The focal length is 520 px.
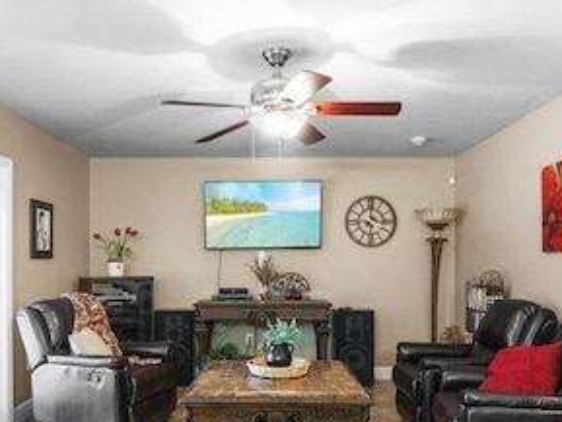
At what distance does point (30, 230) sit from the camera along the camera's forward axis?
14.2 feet

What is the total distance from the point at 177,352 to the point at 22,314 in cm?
153

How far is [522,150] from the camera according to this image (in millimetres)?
4369

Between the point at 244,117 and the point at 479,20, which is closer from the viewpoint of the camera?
the point at 479,20

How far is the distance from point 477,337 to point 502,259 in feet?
2.77

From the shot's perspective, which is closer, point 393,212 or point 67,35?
point 67,35

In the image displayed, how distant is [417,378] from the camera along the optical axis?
140 inches

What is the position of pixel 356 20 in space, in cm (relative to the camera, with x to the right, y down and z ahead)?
(37, -91, 265)

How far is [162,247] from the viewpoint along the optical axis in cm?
575

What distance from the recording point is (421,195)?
5.84 m

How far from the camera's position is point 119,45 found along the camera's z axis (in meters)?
2.90

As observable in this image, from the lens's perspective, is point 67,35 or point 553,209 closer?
point 67,35

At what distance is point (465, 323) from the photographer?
5.15 m

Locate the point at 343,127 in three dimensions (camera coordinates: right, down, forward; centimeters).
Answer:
(53, -70, 458)

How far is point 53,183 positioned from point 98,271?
1.26 metres

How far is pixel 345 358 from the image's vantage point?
5271 millimetres

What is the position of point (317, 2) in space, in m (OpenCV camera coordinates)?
(0.16, -0.93, 2.48)

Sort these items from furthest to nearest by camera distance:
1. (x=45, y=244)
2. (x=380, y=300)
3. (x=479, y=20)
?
(x=380, y=300) → (x=45, y=244) → (x=479, y=20)

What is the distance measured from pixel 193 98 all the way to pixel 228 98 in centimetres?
25

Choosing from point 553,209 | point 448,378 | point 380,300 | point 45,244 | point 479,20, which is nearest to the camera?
point 479,20

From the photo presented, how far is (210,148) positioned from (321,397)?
10.7ft

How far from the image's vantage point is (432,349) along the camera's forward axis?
4.07m

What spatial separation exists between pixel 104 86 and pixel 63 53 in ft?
1.78
